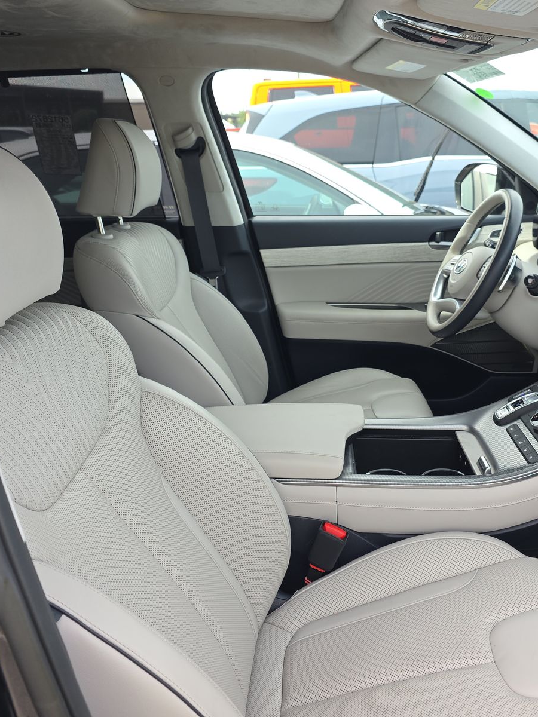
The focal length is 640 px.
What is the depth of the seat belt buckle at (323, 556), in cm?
106.1
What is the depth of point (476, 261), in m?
1.420
